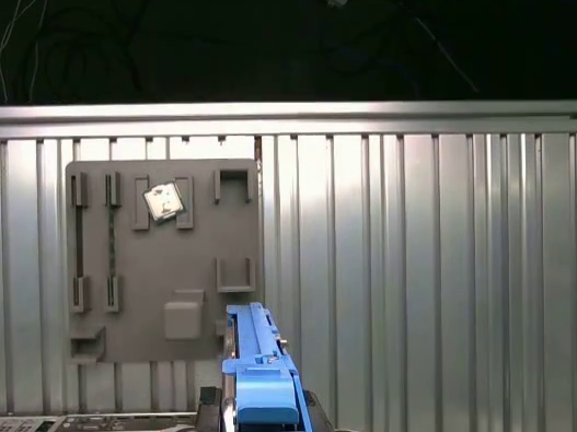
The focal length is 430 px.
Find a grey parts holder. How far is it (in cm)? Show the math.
Pixel: (153, 283)
Edge pixels: (162, 161), (166, 360)
Size in pixels = sqrt((166 - 162)**2 + (360 - 161)**2) = 199 px
Physical size ~ 21.6 cm
Distance = focal length * physical size / size in pixels = 430 * 21.6 / 199 = 46.7 cm
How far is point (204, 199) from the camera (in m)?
0.47
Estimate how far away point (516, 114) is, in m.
0.49
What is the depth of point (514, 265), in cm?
48.9
